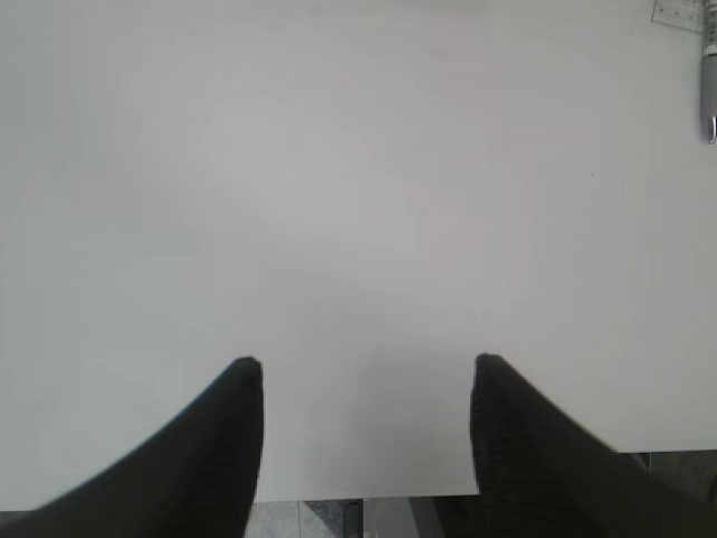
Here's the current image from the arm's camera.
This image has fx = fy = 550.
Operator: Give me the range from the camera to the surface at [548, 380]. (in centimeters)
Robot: Looks like 36.4 centimeters.
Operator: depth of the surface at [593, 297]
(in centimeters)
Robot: The depth is 36.1 centimeters.
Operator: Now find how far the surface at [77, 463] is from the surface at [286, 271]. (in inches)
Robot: It's about 7.0 inches.
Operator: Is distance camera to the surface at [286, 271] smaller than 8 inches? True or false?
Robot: false
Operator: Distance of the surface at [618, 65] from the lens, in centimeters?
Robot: Approximately 35.0 centimeters.
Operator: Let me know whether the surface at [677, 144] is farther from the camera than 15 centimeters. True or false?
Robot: true
